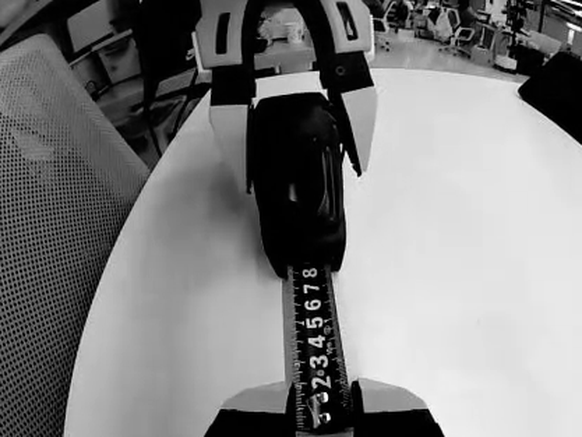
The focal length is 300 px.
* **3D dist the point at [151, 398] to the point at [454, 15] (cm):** 569
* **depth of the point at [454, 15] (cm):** 358
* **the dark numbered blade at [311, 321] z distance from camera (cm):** 13
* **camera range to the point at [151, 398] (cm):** 12
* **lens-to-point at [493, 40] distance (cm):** 329
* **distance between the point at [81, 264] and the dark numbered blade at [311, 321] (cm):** 20
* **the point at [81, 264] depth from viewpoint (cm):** 20
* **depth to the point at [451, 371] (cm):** 11
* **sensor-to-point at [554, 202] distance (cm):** 19
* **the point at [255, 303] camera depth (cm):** 16
